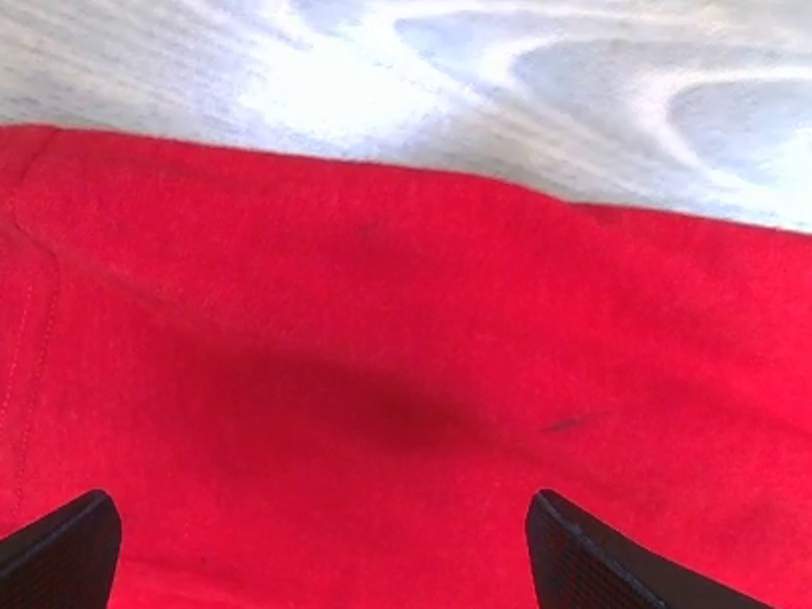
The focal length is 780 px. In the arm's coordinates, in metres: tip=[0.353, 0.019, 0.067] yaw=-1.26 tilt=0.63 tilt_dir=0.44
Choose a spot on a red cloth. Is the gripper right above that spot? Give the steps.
Red cloth: pixel (320, 370)
Where the gripper would land: (345, 435)
Gap right in the picture ≈ -0.006 m
Gap up in the picture ≈ 0.017 m
Picture right, in the arm's axes = (cos(yaw), sin(yaw)) = (cos(-1.26), sin(-1.26)) = (0.306, -0.952)
Picture up, in the arm's axes = (-sin(yaw), cos(yaw)) = (0.952, 0.306)
Move = gap right · picture right + gap up · picture up = -0.006 · (0.306, -0.952) + 0.017 · (0.952, 0.306) = (0.014, 0.011) m
New position = tip + move = (0.353, 0.019) + (0.014, 0.011) = (0.367, 0.030) m
Length of the move = √(0.014² + 0.011²) = 0.018 m
Lined up (within 0.02 m)? 0.018 < 0.02, so yes
